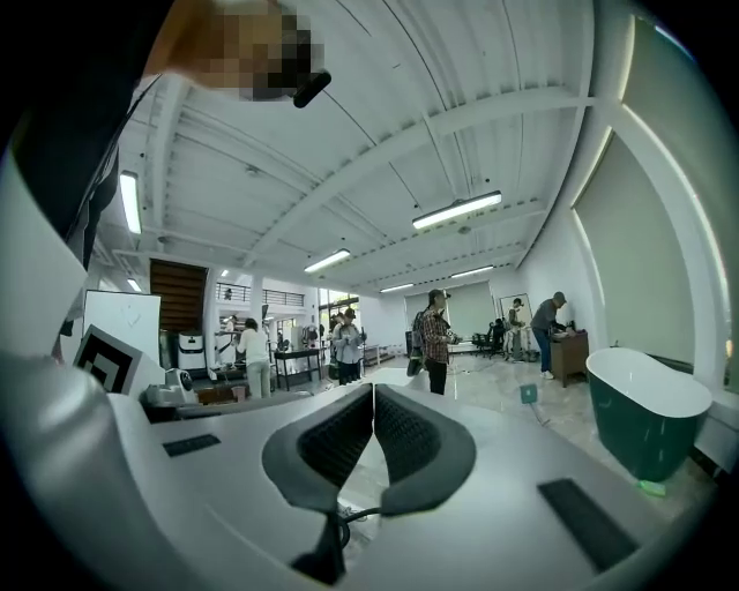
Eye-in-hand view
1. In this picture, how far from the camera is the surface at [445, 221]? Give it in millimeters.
Somewhere near 2762 millimeters.
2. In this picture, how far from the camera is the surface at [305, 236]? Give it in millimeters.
Somewhere near 2873 millimeters.
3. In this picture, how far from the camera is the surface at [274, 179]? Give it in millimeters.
Somewhere near 1650 millimeters.
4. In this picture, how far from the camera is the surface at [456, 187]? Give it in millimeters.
Somewhere near 1985 millimeters.
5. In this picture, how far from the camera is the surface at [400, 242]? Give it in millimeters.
Somewhere near 3348 millimeters.
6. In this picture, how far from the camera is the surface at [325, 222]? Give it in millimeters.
Somewhere near 2586 millimeters.
